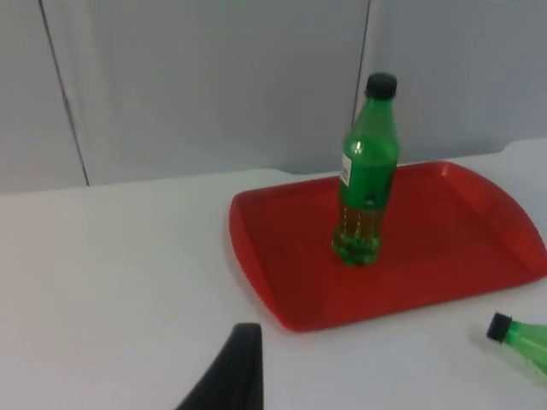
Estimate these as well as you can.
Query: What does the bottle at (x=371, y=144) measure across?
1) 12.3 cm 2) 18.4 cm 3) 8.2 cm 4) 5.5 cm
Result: 4)
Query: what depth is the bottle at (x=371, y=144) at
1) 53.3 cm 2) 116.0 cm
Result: 1)
